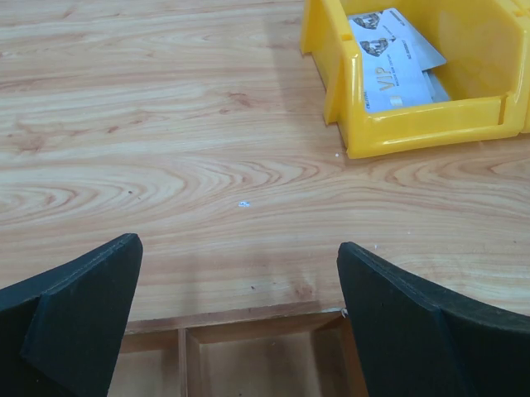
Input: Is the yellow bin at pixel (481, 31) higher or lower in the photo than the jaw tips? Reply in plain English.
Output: The yellow bin at pixel (481, 31) is higher in the photo.
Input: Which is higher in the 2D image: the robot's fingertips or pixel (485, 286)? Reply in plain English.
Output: In the 2D image, the robot's fingertips appear higher than pixel (485, 286).
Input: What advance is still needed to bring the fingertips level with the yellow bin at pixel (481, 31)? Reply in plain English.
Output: 17.6 centimeters from the fingertips.
